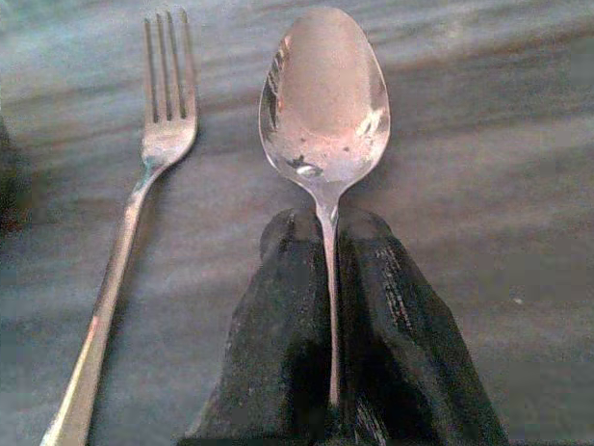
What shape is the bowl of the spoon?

An oval, like an egg

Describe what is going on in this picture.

A metal spoon lies between two black gripper fingers, with its bowl pointing away from them. A metal fork lies to the left. Both rest on a greyish surface with streaks like wood grain.

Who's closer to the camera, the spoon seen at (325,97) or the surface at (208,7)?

the spoon seen at (325,97)

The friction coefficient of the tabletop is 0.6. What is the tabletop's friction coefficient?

The tabletop's friction coefficient is 0.6.

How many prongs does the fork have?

The fork has four prongs.

